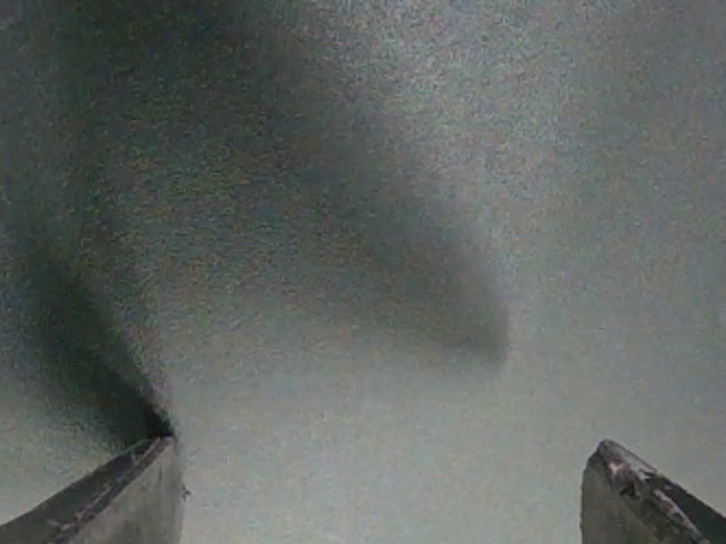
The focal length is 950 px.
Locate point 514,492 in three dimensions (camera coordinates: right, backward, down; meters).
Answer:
(0.030, -0.182, 0.043)

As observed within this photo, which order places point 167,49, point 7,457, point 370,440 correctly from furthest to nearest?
point 370,440 → point 7,457 → point 167,49

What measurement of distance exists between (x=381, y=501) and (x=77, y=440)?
57 mm

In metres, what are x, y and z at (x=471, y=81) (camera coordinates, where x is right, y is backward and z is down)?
(0.015, -0.136, -0.027)

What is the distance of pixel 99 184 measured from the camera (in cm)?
12.6

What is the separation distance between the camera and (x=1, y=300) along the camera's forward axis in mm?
129

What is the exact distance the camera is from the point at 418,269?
0.149 metres

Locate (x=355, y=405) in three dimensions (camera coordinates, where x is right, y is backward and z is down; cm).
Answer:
(-0.1, -15.8, 2.3)

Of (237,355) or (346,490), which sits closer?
(237,355)

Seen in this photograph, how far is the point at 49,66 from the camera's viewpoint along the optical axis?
11.7 centimetres

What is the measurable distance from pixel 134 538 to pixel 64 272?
0.124 feet

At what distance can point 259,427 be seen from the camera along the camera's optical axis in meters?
0.154

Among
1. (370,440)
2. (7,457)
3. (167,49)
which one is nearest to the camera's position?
(167,49)

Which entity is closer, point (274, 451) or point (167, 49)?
point (167, 49)

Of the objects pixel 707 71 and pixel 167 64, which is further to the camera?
pixel 707 71

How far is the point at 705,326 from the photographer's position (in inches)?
6.93

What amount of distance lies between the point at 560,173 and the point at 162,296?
0.064m

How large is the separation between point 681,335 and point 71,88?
11.6 cm

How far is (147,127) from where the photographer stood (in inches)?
4.89

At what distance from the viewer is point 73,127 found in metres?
0.121

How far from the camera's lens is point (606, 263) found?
0.527 ft

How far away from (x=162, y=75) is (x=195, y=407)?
53 mm
